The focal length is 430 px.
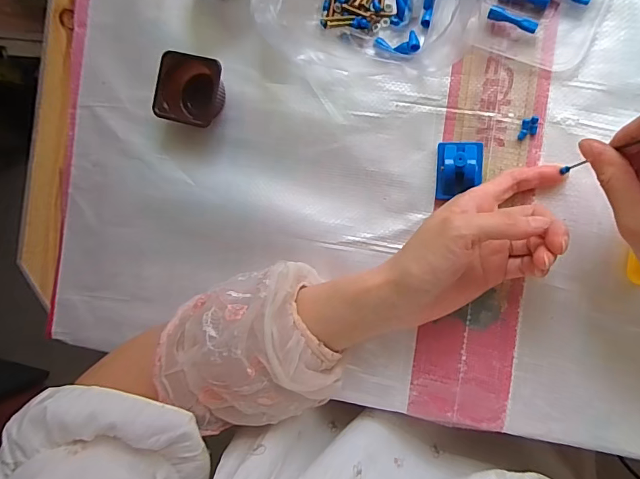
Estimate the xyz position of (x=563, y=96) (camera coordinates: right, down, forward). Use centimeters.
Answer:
(18.3, -10.8, 30.3)

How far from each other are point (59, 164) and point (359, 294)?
12.28 inches

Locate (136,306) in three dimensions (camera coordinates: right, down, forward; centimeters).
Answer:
(-16.5, 6.1, 40.6)

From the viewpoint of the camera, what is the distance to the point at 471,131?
0.321 metres

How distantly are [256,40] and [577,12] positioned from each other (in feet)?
0.827

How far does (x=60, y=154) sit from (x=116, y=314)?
0.510ft

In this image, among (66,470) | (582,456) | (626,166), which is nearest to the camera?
(626,166)

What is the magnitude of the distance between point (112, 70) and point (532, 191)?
0.377m

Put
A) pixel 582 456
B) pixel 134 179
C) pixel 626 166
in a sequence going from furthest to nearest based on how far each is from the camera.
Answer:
pixel 582 456
pixel 134 179
pixel 626 166

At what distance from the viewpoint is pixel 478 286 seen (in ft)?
0.980

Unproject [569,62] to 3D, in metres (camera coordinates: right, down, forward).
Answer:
(0.186, -0.132, 0.300)

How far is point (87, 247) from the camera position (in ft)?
1.332

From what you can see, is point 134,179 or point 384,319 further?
point 134,179

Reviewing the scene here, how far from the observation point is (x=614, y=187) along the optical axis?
0.763 ft

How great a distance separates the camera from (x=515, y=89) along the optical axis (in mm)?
311

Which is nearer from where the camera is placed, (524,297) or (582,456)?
(524,297)

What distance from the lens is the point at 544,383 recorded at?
0.304 meters

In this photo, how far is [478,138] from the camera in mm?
319

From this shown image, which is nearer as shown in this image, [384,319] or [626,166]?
[626,166]

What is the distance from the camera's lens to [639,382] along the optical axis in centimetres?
28.8

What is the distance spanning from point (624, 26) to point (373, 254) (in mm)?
250

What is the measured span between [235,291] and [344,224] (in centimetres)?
9.9

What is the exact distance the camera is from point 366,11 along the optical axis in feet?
1.107
